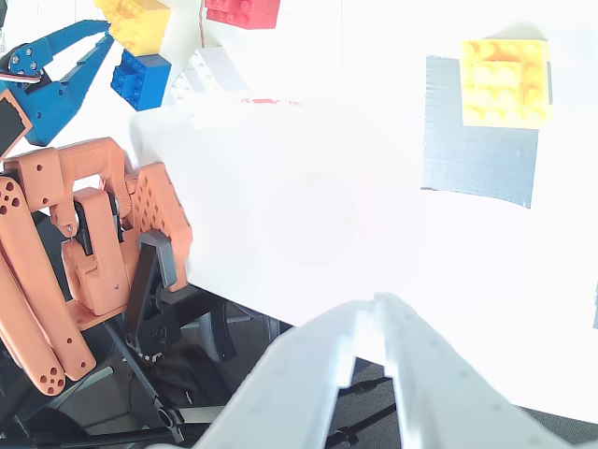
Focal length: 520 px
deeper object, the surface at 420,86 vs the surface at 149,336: The surface at 149,336
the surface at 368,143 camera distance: 0.23 meters
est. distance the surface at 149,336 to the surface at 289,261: 0.12 meters
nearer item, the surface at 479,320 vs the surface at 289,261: The surface at 479,320
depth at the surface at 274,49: 0.25 meters
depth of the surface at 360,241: 0.25 meters
